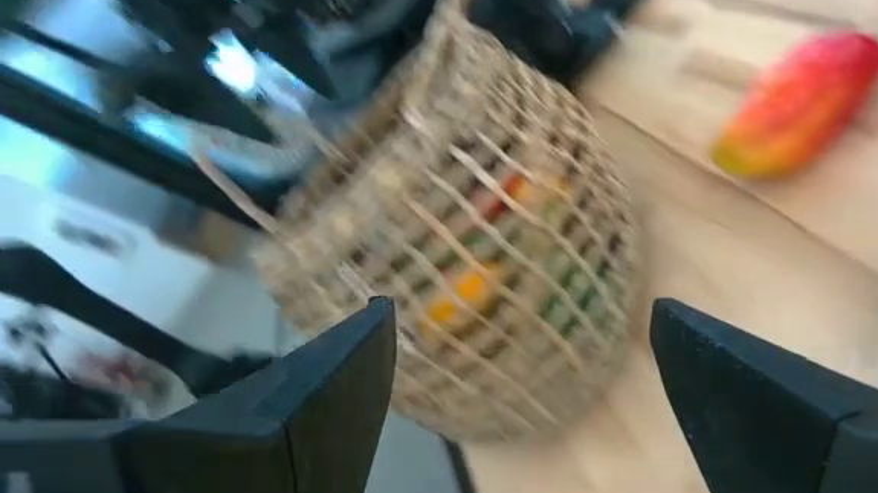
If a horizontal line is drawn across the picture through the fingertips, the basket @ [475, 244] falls above it.
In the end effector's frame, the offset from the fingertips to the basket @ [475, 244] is 0.6 in to the left, 2.5 in down and 7.8 in forward.
